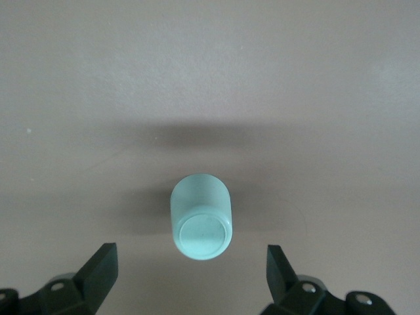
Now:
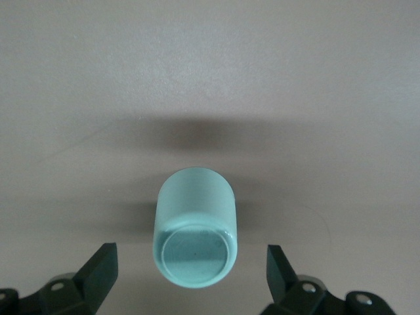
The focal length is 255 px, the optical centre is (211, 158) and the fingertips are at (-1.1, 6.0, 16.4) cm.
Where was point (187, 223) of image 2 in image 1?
[196, 214]
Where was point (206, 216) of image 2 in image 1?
[209, 209]
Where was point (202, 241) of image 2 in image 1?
[207, 225]
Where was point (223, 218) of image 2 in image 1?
[221, 210]
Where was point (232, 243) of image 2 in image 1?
[228, 227]
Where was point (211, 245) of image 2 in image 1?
[214, 228]
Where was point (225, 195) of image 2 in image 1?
[222, 194]
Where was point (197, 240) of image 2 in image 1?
[204, 224]
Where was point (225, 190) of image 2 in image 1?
[223, 191]
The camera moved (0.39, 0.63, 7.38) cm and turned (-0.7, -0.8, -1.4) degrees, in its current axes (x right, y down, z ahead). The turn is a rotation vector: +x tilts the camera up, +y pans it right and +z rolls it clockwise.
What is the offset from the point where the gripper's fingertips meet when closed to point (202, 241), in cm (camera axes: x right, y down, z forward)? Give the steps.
Match in image 1: (207, 225)
Lens distortion: small
Corrected for the turn = (207, 225) rotated by (0.7, 0.8, 1.4) degrees = (209, 222)
Parallax in y = 222 − 241 = -19 px
Pixels from centre = 222 − 158 = 64 px
Depth = (focal length × move down − pixels from centre × move ahead) ÷ parallax = (255 × 0.63 − 64 × 7.38) ÷ (-19) = (160.65 − 472.32) ÷ (-19) = -311.67 ÷ (-19) = 16.4 cm
Right of the camera = (x − centre x) × depth ÷ focal length = (202 − 211) × 16.4 ÷ 255 = -0.6 cm
Down from the camera = (y − centre y) × depth ÷ focal length = (241 − 158) × 16.4 ÷ 255 = 5.3 cm
Offset = (right, down, depth) − fingertips = (-0.6, 5.3, 16.4) − (-1.1, 6.0, 16.4) = (0.5, -0.7, 0.0) cm
If I closed now, would that point be between the fingertips? yes
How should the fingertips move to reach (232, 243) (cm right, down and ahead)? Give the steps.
Match in image 1: (228, 227)
Lens distortion: small
Corrected for the turn = (228, 227) rotated by (0.7, 0.8, 1.4) degrees = (230, 224)
Parallax in y = 224 − 243 = -19 px
Pixels from centre = 224 − 158 = 66 px
Depth = (focal length × move down − pixels from centre × move ahead) ÷ parallax = (255 × 0.63 − 66 × 7.38) ÷ (-19) = (160.65 − 487.08) ÷ (-19) = -326.43 ÷ (-19) = 17.2 cm
Right of the camera = (x − centre x) × depth ÷ focal length = (232 − 211) × 17.2 ÷ 255 = 1.4 cm
Down from the camera = (y − centre y) × depth ÷ focal length = (243 − 158) × 17.2 ÷ 255 = 5.7 cm
Offset = (right, down, depth) − fingertips = (1.4, 5.7, 17.2) − (-1.1, 6.0, 16.4) = (2.5, -0.3, 0.8) cm
If I closed now, would that point be between the fingertips? maybe
